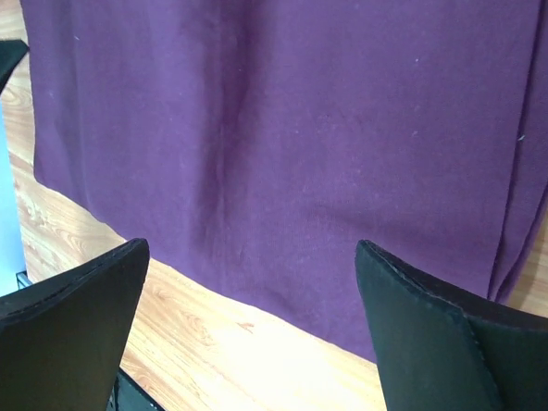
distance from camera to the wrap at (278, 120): 259mm.
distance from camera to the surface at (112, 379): 117mm.
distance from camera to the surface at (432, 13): 188mm.
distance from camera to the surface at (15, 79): 554mm.
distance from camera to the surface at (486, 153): 187mm.
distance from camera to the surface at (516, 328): 63mm.
